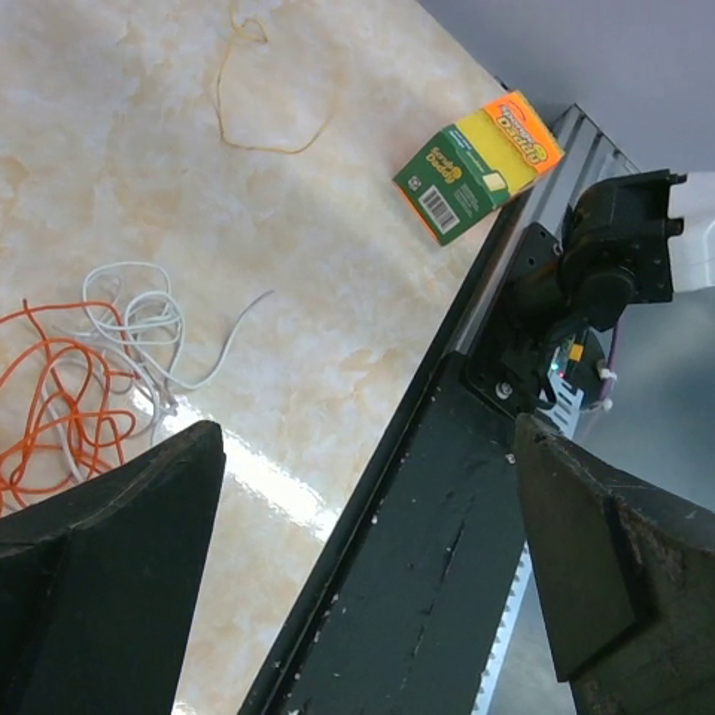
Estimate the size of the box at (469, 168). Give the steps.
Physical size ~ 13.4 cm
Edge pixels: (414, 208), (539, 119)
Size in pixels = sqrt((539 - 414)**2 + (208 - 119)**2) = 153 px
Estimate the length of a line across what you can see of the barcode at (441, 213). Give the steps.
Physical size ~ 3.7 cm
Edge pixels: (425, 191), (452, 228)
Size in pixels = sqrt((452 - 425)**2 + (228 - 191)**2) = 46 px
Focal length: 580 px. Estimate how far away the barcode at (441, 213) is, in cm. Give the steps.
Depth = focal length * physical size / size in pixels = 580 * 3.7 / 46 = 46.7 cm
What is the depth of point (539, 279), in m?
0.451
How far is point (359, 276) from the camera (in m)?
0.430
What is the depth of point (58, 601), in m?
0.072
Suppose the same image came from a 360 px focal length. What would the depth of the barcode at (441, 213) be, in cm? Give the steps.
Depth = focal length * physical size / size in pixels = 360 * 3.7 / 46 = 29.0 cm
